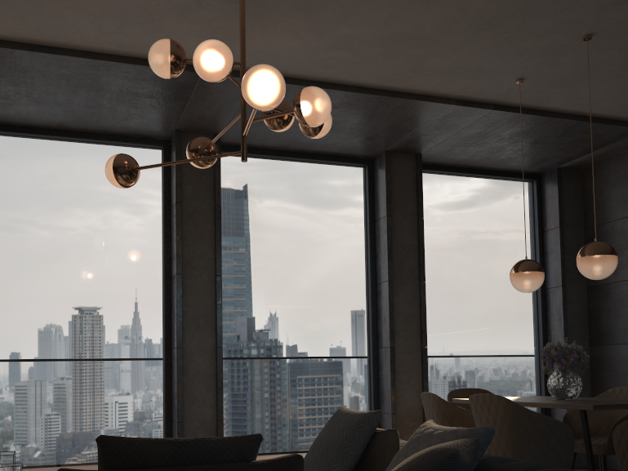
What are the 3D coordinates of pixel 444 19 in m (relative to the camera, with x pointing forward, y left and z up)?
(4.50, -0.78, 1.27)

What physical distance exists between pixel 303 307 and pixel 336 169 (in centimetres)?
135

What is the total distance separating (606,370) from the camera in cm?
695

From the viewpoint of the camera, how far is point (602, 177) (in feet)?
23.8

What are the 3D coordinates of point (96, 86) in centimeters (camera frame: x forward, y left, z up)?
(524, 152, 103)

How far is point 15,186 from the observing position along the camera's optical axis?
5.88m

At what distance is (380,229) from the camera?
6.74m

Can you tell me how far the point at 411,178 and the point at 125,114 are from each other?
2.64 meters

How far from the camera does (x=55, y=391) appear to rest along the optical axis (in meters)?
5.67

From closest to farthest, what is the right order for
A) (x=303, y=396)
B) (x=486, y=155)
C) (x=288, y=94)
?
1. (x=288, y=94)
2. (x=303, y=396)
3. (x=486, y=155)

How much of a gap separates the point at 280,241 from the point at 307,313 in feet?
2.30

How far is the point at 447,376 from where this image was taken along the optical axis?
689 cm

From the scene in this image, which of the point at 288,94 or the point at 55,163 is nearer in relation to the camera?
the point at 288,94

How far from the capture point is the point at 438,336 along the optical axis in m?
6.94

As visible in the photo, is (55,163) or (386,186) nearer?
(55,163)

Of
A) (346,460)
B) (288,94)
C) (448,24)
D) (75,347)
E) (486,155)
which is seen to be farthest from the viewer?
(486,155)

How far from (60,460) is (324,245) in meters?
2.94

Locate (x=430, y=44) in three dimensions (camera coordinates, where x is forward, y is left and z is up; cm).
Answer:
(481, -75, 121)

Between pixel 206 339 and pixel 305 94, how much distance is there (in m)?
2.93

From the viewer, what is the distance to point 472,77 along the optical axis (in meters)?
5.34

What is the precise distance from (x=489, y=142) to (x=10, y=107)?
3.98 m

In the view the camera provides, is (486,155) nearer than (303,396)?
No

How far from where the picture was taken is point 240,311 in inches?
249
